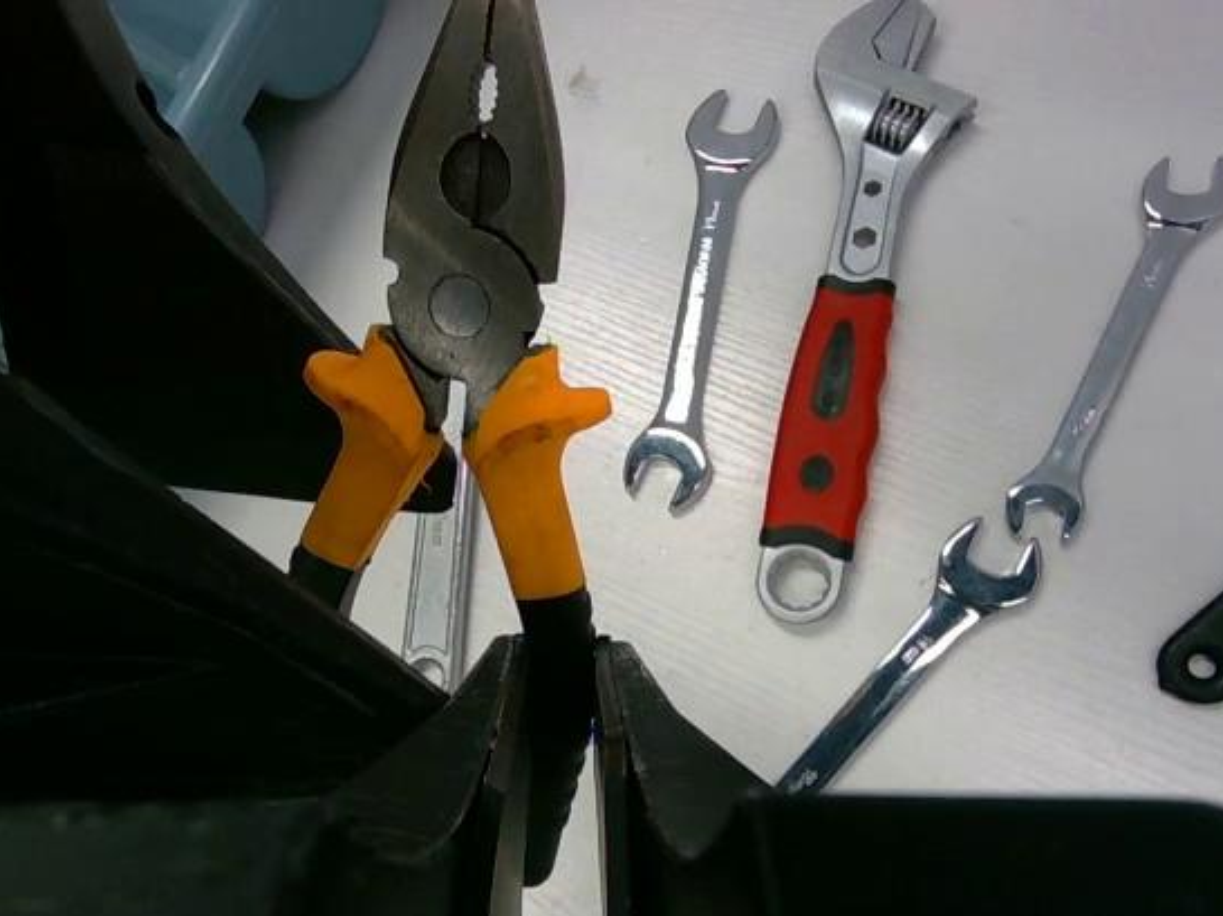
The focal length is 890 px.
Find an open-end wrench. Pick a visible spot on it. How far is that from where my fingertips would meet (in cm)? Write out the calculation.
Where the fingertips would meet: at (561, 657), depth ≈ 14.9 cm
Open-end wrench: at (697, 294), depth ≈ 36.1 cm
Forward = object depth − fingertip depth = 36.1 − 14.9 = 21.2 cm
Right of the fingertips ≈ 5.6 cm
Down from the fingertips ≈ -11.9 cm
Straight-line distance = √(forward² + right² + down²) = √(21.2² + 5.6² + (-11.9)²) = 24.9 cm
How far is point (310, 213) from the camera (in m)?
0.441
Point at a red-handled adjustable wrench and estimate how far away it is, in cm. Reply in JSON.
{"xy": [838, 404], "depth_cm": 32.1}
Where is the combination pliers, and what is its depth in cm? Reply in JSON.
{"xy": [475, 249], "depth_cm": 11.6}
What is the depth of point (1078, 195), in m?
0.319
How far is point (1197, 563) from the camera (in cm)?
28.5
